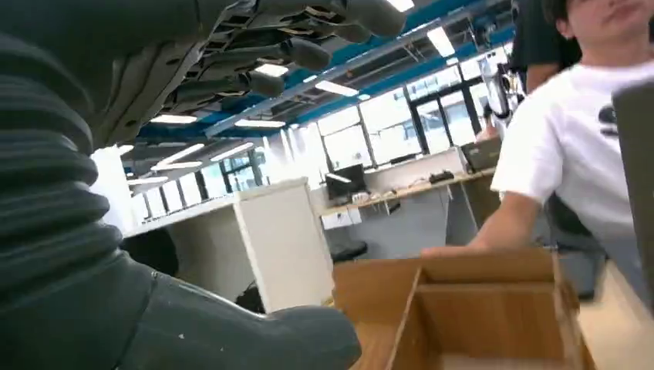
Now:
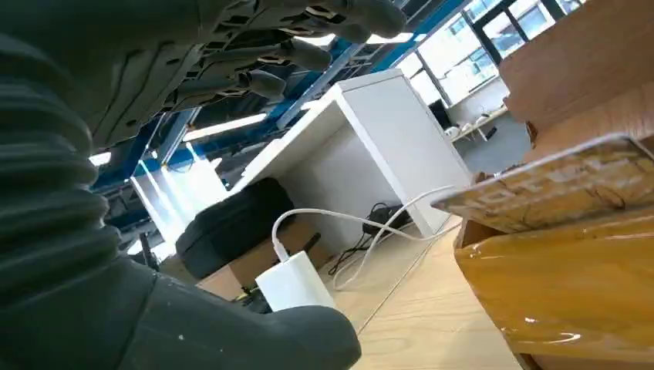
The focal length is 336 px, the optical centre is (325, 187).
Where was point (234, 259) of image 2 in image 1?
hidden
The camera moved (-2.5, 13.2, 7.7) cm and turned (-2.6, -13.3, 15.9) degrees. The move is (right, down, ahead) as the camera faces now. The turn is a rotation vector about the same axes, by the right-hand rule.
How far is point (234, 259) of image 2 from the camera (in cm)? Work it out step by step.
Match in image 1: hidden, so can't triangulate
Estimated depth ≈ 53.1 cm
